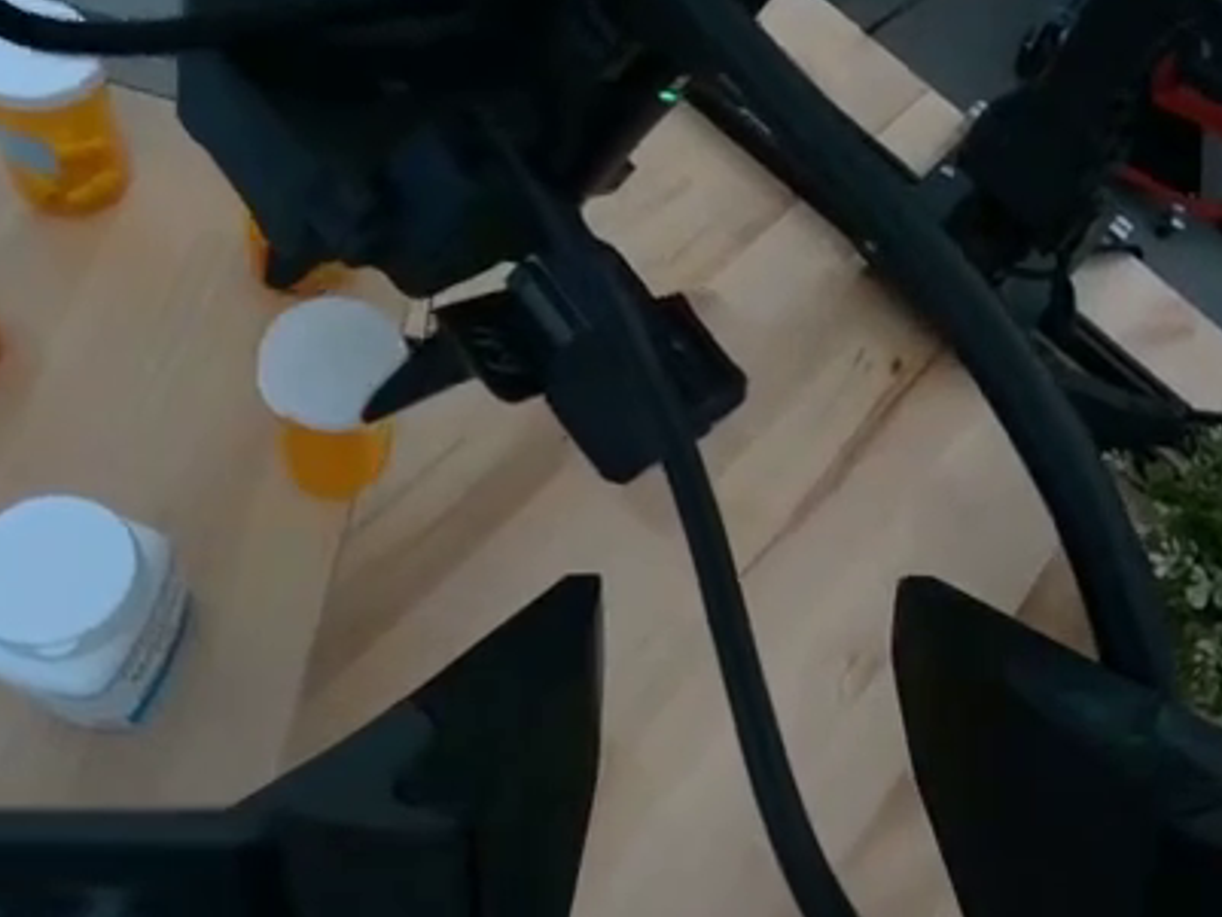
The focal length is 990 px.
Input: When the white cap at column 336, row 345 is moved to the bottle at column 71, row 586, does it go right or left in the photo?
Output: Left.
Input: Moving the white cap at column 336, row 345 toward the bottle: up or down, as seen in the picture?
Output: Down.
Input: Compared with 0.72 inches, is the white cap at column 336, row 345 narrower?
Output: No.
